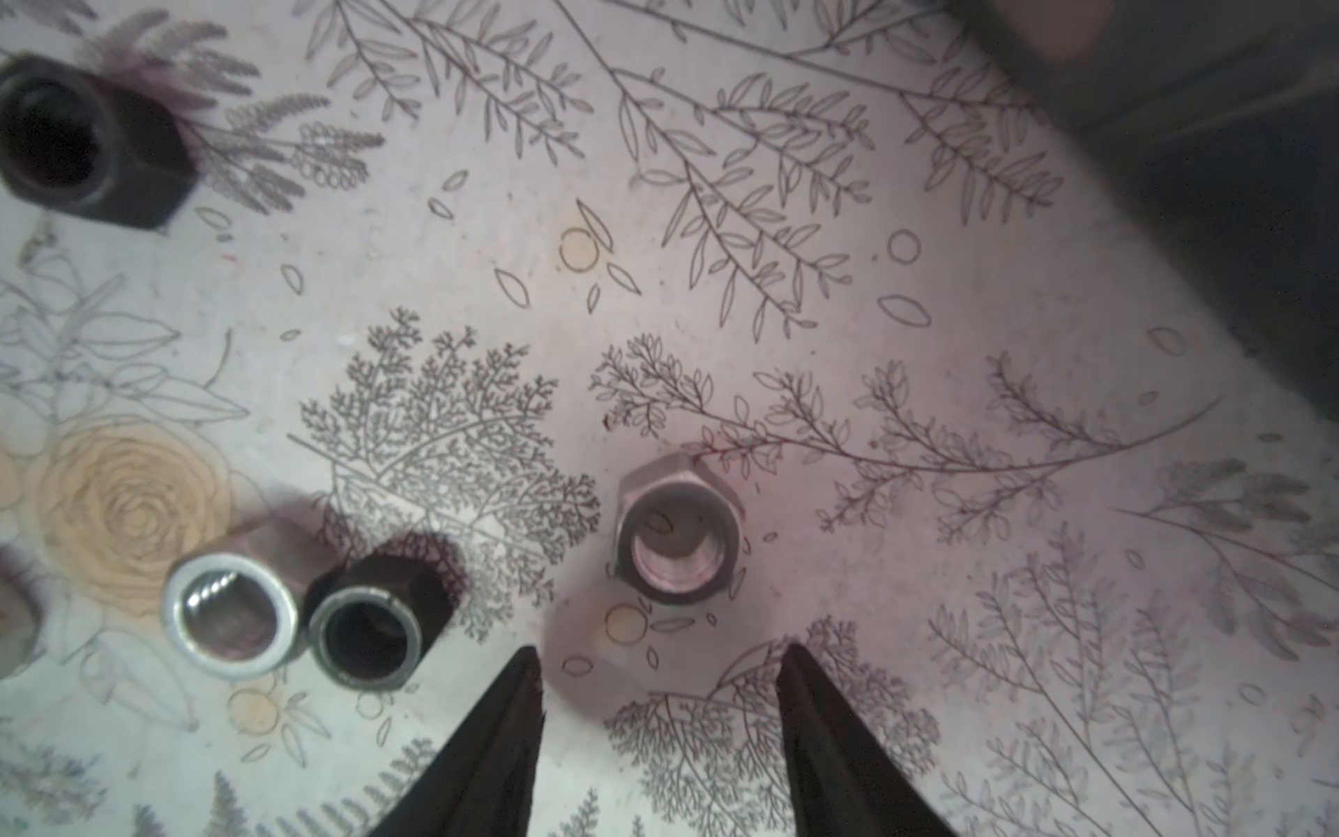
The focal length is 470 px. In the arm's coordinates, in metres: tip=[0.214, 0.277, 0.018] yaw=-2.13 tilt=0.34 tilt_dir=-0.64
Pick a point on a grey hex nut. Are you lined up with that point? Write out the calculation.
Grey hex nut: pixel (671, 527)
Going straight down, the gripper lands at: (655, 651)
Gap right in the picture ≈ 0.003 m
Gap up in the picture ≈ 0.027 m
Picture right, in the arm's axes = (cos(yaw), sin(yaw)) = (cos(-2.13), sin(-2.13)) = (-0.531, -0.848)
Picture up, in the arm's axes = (-sin(yaw), cos(yaw)) = (0.848, -0.531)
Move = gap right × picture right + gap up × picture up = 0.003 × (-0.531, -0.848) + 0.027 × (0.848, -0.531) = (0.021, -0.017) m
Target = tip + move = (0.214, 0.277) + (0.021, -0.017) = (0.235, 0.260) m
Length of the move = √(0.021² + (-0.017)²) = 0.027 m
Lined up (within 0.02 m)? 0.027 ≥ 0.02, so no
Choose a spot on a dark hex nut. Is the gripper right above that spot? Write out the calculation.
Dark hex nut: pixel (383, 612)
Going straight down, the gripper lands at: (655, 651)
Gap right in the picture ≈ -0.054 m
Gap up in the picture ≈ 0.012 m
Picture right, in the arm's axes = (cos(yaw), sin(yaw)) = (cos(-2.13), sin(-2.13)) = (-0.531, -0.848)
Picture up, in the arm's axes = (-sin(yaw), cos(yaw)) = (0.848, -0.531)
Move = gap right × picture right + gap up × picture up = -0.054 × (-0.531, -0.848) + 0.012 × (0.848, -0.531) = (0.039, 0.039) m
Target = tip + move = (0.214, 0.277) + (0.039, 0.039) = (0.253, 0.316) m
Length of the move = √(0.039² + 0.039²) = 0.055 m
Lined up (within 0.02 m)? 0.055 ≥ 0.02, so no
